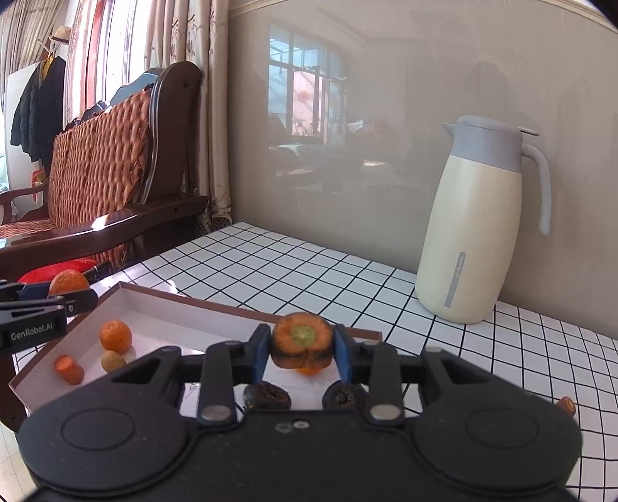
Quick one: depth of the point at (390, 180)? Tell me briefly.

Close to 479 mm.

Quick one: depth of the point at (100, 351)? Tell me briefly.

Close to 271 mm.

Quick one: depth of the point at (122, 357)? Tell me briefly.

Close to 252 mm.

